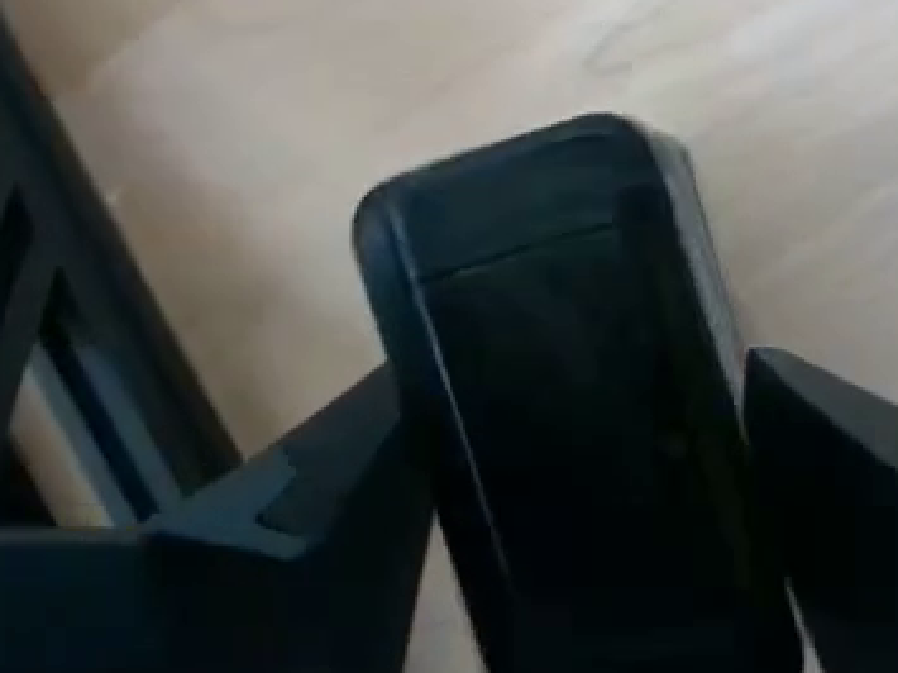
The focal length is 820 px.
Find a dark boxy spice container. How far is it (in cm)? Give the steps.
Position in the image: (552, 335)
Opposite edges: (432, 471), (739, 388)
Apparent span = sqrt((739 - 432)^2 + (471 - 388)^2) = 318 px
True span: about 3.2 cm
Distance = focal length * true span / apparent span = 820 * 3.2 / 318 = 8.3 cm
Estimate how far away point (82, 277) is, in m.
0.17
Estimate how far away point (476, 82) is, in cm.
16.0
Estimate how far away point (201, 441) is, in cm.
17.6
